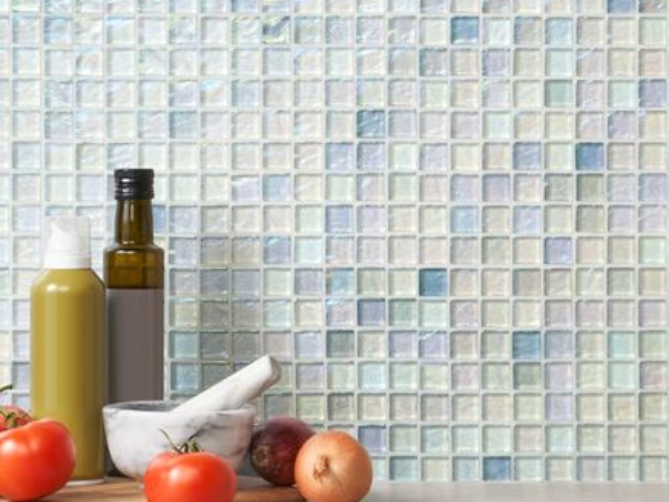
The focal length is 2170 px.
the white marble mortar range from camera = 5.6 feet
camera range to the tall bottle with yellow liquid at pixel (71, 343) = 5.8 feet
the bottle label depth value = 6.0 feet
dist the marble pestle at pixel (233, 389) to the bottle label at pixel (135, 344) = 0.4 feet
